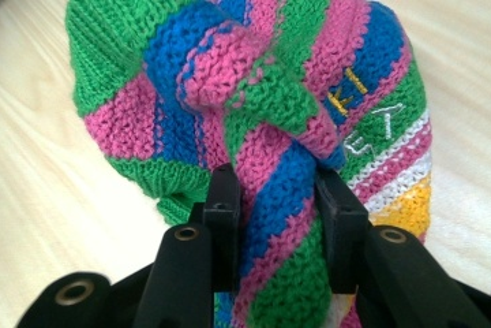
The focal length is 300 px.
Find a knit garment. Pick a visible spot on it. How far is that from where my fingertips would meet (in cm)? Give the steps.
Where the fingertips would meet: pixel (265, 181), depth ≈ 11.2 cm
Knit garment: pixel (272, 85), depth ≈ 7.1 cm
Forward = object depth - fingertip depth = 7.1 - 11.2 = -4.1 cm
Right of the fingertips ≈ -0.2 cm
Down from the fingertips ≈ -2.5 cm
Straight-line distance = √(forward² + right² + down²) = √((-4.1)² + (-0.2)² + (-2.5)²) = 4.8 cm
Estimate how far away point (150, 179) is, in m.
0.10
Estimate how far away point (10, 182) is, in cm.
19.8
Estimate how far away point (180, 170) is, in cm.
9.9
